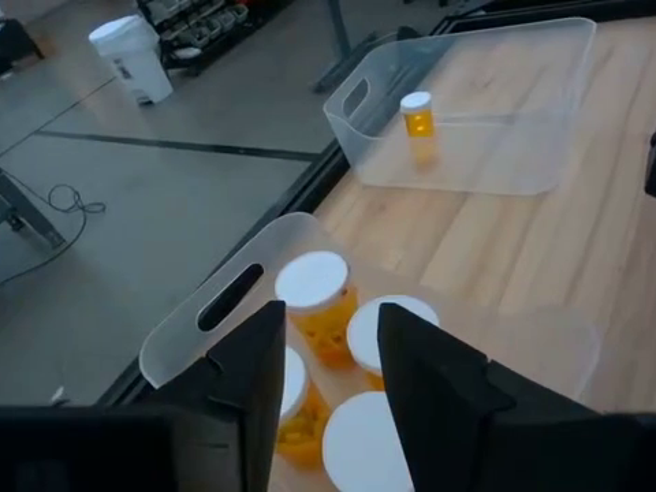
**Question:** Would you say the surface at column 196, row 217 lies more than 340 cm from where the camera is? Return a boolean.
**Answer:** False

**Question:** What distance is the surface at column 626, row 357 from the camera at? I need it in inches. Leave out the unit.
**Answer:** 10.0

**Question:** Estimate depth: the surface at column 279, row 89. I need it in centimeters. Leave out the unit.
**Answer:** 309.9

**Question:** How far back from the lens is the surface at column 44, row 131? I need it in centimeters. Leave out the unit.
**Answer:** 400.3

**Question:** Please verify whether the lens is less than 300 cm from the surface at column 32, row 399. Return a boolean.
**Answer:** True

